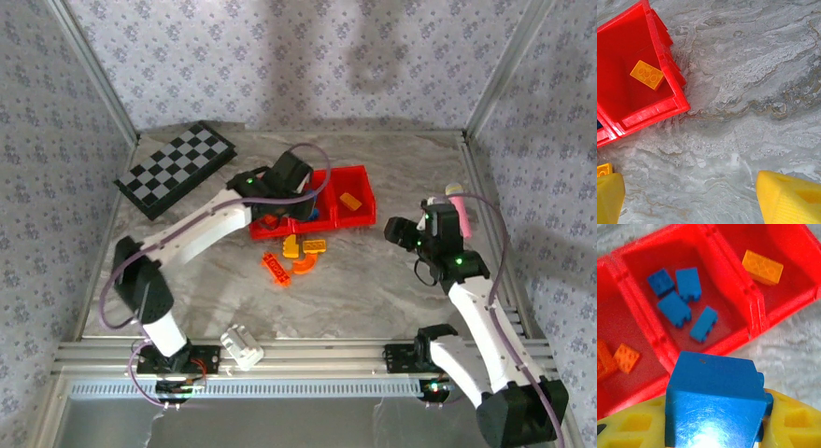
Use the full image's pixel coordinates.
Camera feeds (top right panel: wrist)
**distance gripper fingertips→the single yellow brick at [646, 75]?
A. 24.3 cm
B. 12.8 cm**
A

